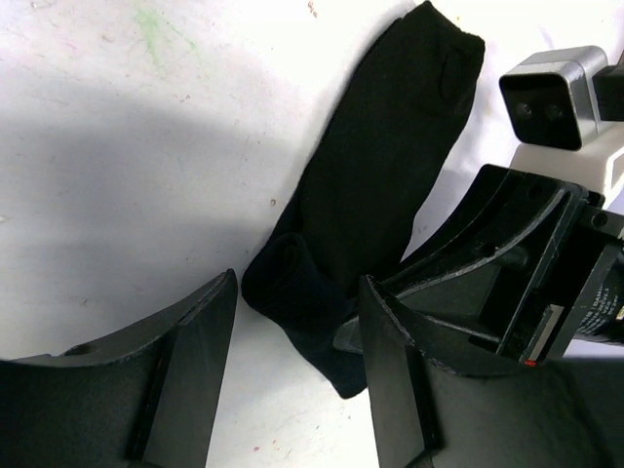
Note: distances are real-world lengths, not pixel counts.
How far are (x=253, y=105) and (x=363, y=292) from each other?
7.9 cm

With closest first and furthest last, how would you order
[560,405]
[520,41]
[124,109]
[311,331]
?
[560,405] < [124,109] < [311,331] < [520,41]

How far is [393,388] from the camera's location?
86mm

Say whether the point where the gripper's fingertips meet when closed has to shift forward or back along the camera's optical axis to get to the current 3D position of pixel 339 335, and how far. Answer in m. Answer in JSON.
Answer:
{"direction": "forward", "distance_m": 0.022}

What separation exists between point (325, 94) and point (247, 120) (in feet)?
0.131

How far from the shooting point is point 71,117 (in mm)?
104

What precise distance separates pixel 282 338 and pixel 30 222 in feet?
0.375

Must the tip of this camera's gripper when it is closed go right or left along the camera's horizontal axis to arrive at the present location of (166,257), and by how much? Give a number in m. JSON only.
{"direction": "left", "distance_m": 0.045}

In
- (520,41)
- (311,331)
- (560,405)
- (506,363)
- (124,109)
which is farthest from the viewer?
(520,41)

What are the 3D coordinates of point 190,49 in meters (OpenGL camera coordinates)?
(-0.038, 0.059, -0.120)

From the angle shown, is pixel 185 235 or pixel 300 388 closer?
pixel 185 235

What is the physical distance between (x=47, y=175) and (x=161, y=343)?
61 millimetres

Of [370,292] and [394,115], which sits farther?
[394,115]

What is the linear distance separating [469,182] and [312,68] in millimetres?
162

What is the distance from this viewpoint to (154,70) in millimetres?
115

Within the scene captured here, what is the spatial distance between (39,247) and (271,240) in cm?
8.1

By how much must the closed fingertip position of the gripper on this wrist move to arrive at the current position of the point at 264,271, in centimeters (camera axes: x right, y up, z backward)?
(-1.3, 0.3, -0.7)

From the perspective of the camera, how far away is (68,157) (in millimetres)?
106

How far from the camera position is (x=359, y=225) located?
193 millimetres

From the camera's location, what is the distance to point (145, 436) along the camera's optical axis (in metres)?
0.072

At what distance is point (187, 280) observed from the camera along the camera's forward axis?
0.141 meters

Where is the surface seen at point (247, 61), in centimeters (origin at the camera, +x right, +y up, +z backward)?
(-2.2, 6.1, -13.4)

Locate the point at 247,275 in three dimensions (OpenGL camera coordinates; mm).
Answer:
(-26, -16, -157)

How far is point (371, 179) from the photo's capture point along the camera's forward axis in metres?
0.190

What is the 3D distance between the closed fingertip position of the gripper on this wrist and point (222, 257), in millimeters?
30

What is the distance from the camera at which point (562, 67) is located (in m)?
0.166
